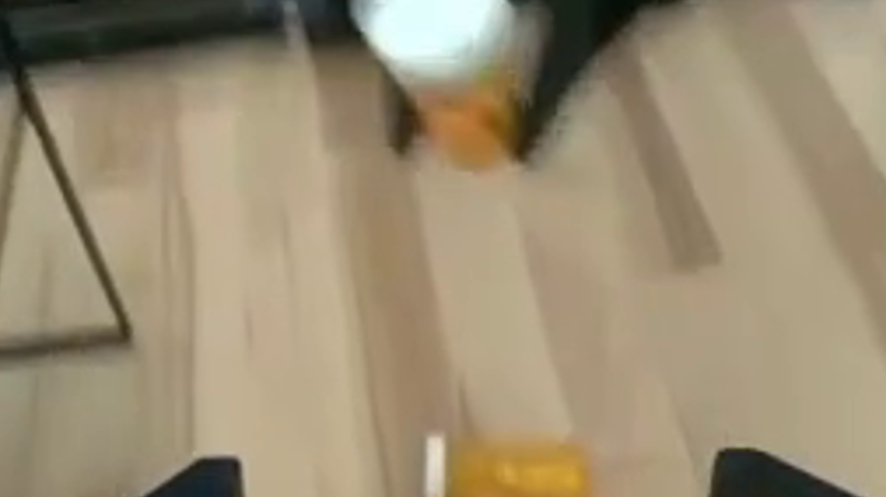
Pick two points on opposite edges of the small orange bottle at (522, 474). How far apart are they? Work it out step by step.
True span ≈ 6.3 cm
Opposite edges: (425, 474), (590, 474)
Apparent span = 590 − 425 = 165 px
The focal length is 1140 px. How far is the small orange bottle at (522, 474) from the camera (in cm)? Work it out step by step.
Depth = focal length × true span ÷ apparent span = 1140 × 6.3 ÷ 165 = 43.5 cm
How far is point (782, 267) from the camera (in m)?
0.513
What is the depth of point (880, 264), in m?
0.508
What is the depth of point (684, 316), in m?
0.498
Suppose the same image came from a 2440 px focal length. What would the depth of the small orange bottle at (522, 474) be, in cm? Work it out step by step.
Depth = focal length × true span ÷ apparent span = 2440 × 6.3 ÷ 165 = 93.2 cm
